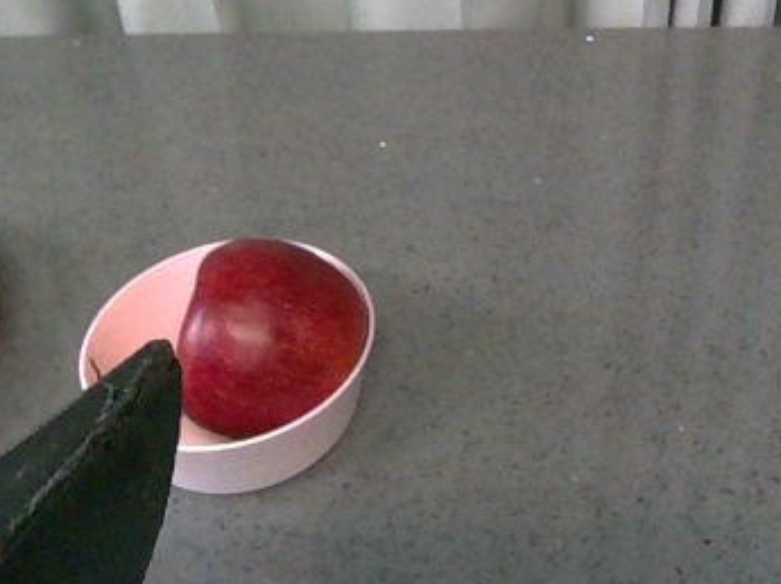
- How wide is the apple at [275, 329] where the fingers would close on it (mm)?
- 69 millimeters
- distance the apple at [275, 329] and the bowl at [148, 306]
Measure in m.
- 0.102 meters
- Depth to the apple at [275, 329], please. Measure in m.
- 0.348 meters
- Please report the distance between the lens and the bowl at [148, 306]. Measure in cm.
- 41.8 centimeters
